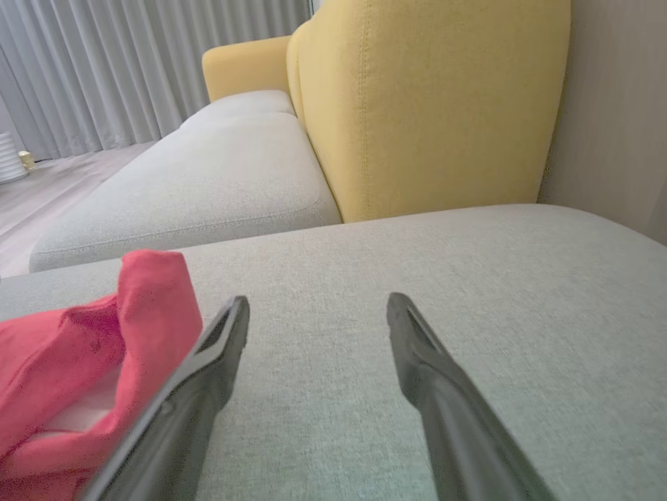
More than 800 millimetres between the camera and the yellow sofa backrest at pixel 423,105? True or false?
false

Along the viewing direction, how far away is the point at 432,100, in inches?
18.4 inches

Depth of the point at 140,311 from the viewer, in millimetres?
146 millimetres

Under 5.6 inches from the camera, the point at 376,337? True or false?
false

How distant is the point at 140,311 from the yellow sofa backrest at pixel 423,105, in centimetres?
44.1 centimetres

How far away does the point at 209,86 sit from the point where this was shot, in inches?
102.8 inches

